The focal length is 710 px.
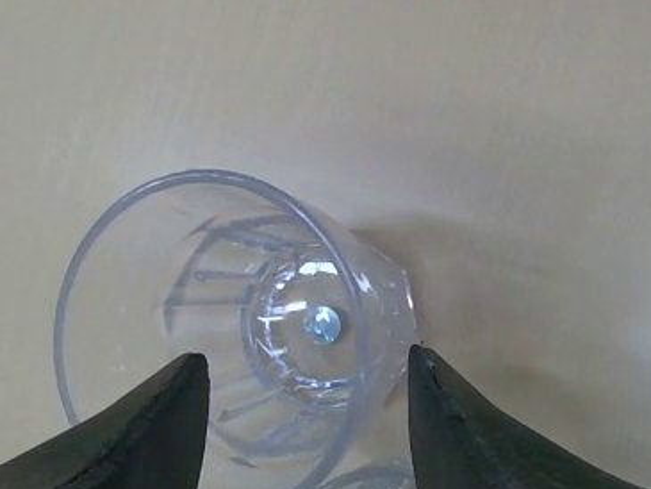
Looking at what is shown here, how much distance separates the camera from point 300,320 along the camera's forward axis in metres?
0.252

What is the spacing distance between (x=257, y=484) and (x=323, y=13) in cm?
17.1

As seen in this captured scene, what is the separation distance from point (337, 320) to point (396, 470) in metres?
0.054

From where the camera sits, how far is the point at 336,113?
0.812 ft

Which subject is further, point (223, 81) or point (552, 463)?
point (223, 81)

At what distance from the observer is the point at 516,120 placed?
0.226 m

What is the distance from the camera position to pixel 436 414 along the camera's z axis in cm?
10.6

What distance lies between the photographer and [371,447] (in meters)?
0.238

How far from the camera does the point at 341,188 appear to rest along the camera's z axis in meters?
0.246

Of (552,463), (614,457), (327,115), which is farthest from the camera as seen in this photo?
(327,115)

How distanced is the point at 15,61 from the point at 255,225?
133mm

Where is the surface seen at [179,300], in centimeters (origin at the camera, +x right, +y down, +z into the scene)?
(-5.5, 2.1, 26.7)

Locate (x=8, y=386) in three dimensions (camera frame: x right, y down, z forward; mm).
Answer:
(-134, 60, 296)

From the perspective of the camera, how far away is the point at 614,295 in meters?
0.213

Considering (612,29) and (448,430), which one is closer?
(448,430)

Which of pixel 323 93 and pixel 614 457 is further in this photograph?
pixel 323 93

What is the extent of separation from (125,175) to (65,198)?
0.100 ft

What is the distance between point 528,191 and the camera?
22.3cm

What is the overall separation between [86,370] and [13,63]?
13.3cm

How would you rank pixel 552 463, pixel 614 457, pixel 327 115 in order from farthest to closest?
1. pixel 327 115
2. pixel 614 457
3. pixel 552 463

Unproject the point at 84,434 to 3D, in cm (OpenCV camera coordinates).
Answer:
(-3.3, 2.6, 9.6)

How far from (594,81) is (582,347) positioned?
0.082 meters

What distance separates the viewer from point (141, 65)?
0.277 meters
